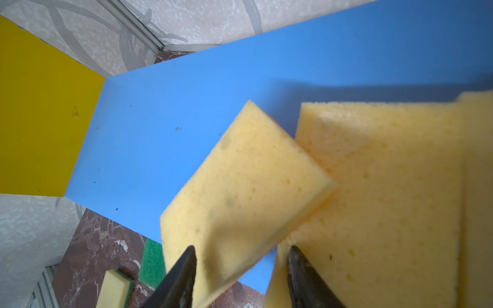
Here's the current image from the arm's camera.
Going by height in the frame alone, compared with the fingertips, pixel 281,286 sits lower.
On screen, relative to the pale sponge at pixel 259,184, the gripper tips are lower.
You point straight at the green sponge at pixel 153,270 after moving 16 cm to the left and 23 cm down.
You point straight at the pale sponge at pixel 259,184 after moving 1 cm to the right and 3 cm up.
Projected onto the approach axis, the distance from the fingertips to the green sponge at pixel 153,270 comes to 14 cm.
